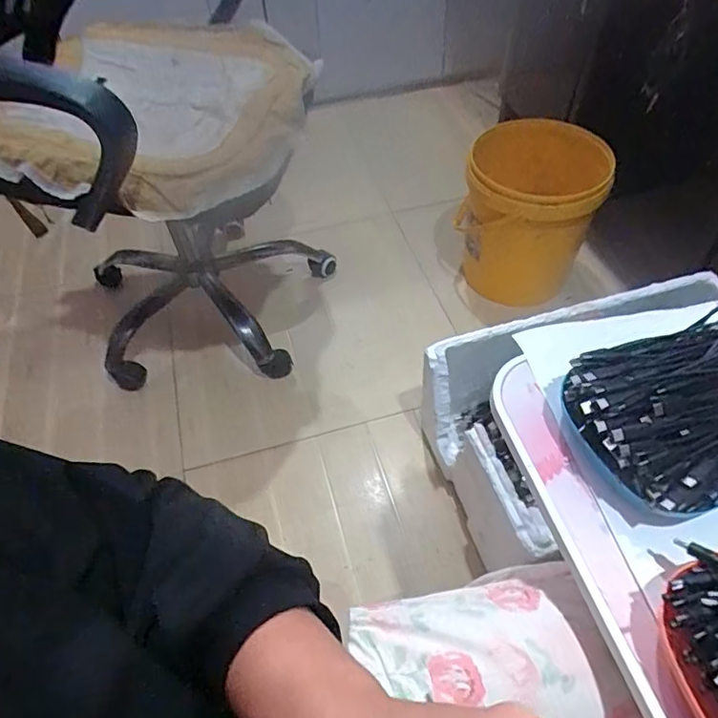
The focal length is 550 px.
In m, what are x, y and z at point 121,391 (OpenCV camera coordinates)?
(-0.478, 0.066, 1.110)

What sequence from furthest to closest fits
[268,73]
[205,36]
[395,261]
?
[395,261] → [268,73] → [205,36]

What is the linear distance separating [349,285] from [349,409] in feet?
1.251

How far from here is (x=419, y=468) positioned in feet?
3.229

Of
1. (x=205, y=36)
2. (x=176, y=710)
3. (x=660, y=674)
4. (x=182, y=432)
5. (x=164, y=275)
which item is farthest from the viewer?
(x=164, y=275)

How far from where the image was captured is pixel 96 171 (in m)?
0.704

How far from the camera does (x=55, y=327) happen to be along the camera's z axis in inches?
47.42

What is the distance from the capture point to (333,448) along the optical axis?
1.023 meters

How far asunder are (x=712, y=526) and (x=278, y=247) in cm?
99.4

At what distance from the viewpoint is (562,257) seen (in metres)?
1.133

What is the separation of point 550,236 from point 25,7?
3.258ft

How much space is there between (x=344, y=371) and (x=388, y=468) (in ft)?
0.763

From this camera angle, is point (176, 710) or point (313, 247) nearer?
point (176, 710)

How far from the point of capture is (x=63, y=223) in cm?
121.4

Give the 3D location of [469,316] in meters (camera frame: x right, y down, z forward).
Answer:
(0.260, -0.100, 1.299)

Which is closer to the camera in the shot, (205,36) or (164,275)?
(205,36)

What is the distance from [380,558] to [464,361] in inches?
13.91

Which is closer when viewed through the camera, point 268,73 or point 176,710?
point 176,710

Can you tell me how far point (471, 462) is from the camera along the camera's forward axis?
3.060 feet

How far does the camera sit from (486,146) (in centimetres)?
118.9

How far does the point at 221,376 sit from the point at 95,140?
502 mm

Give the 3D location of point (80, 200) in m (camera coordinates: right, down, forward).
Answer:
(-0.364, -0.208, 0.721)

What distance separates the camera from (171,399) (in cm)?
108.2
